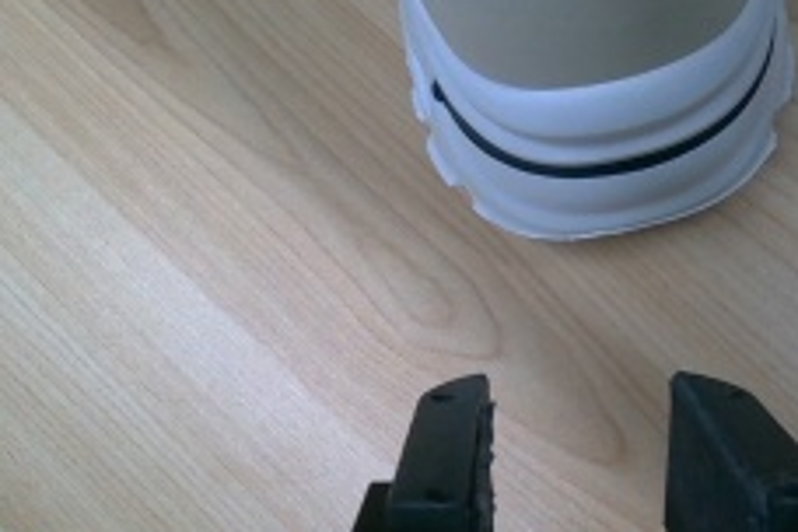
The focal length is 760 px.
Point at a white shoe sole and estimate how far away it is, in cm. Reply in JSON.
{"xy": [593, 162], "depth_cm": 14.0}
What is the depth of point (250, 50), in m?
0.187
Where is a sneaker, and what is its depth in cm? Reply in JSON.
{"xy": [603, 71], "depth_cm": 12.5}
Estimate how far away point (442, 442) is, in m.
0.087
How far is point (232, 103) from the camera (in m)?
0.187
